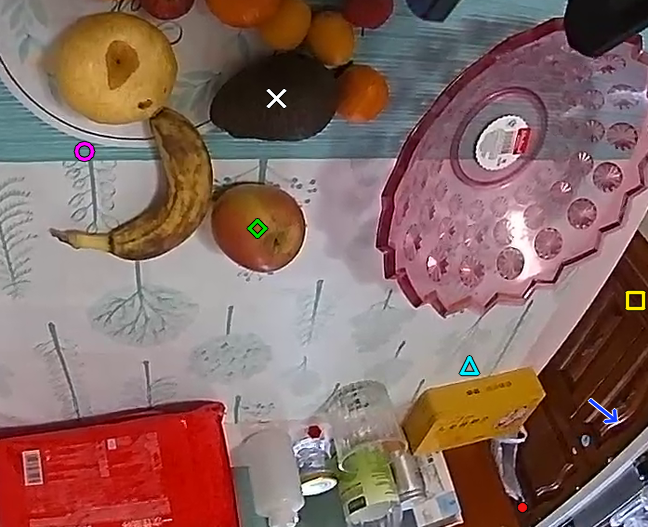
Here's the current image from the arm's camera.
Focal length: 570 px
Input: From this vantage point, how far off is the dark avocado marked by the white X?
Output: Around 337 mm.
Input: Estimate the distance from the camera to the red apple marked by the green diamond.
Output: Around 395 mm.
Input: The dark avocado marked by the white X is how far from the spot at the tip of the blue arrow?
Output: Around 1568 mm.
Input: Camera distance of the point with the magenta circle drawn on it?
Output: Around 371 mm.
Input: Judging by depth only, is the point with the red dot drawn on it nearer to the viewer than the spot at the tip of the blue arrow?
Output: No.
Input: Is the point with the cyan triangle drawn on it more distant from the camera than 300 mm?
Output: Yes.
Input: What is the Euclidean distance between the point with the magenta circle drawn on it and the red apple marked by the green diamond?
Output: Around 136 mm.
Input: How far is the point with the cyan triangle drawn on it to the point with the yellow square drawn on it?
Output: Around 897 mm.
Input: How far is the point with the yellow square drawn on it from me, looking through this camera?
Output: Around 1348 mm.
